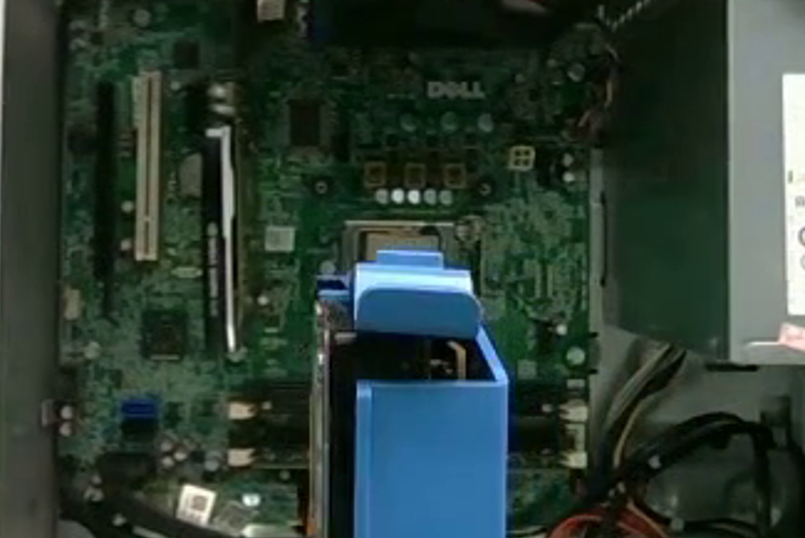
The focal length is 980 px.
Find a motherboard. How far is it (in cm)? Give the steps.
Pixel: (268, 137)
Opposite edges: (64, 252), (587, 260)
Apparent size = √((587 - 64)² + (260 - 252)²) = 523 px
Real size ≈ 24.1 cm
Depth = focal length · real size / apparent size = 980 · 24.1 / 523 = 45.2 cm
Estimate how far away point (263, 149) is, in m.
0.453
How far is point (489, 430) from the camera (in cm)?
12.5
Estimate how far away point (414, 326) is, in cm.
12.9
